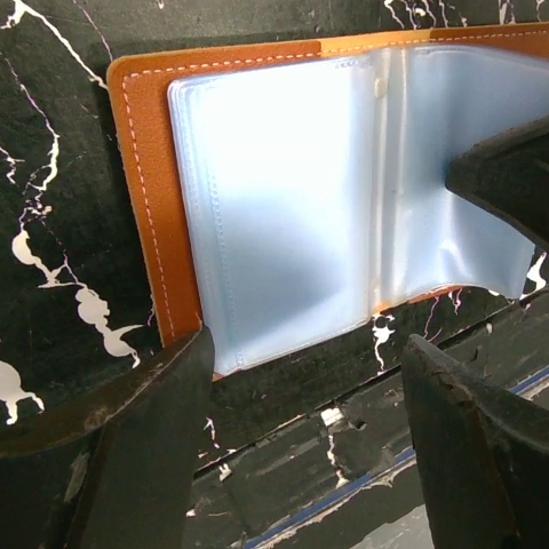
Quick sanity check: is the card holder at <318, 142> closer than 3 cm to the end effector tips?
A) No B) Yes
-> A
